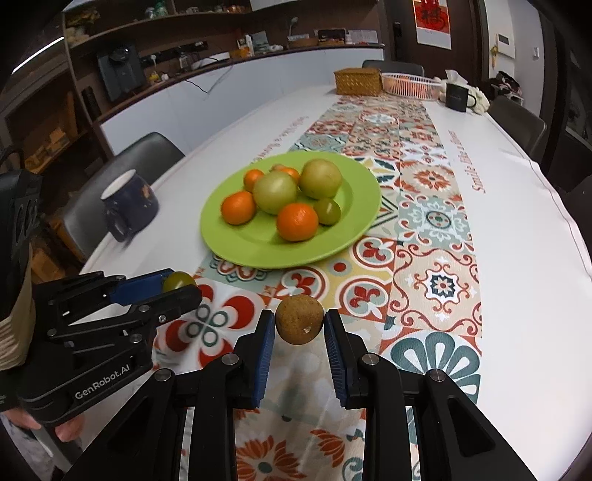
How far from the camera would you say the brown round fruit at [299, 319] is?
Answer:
0.114 m
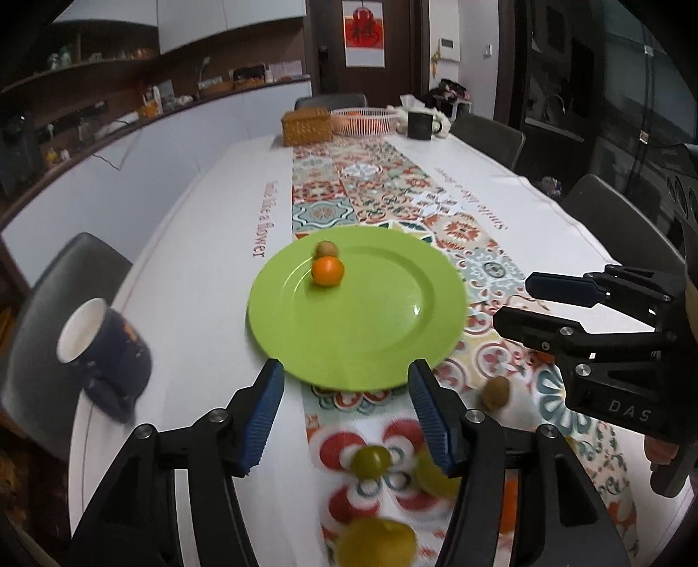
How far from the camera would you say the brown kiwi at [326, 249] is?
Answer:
0.293 m
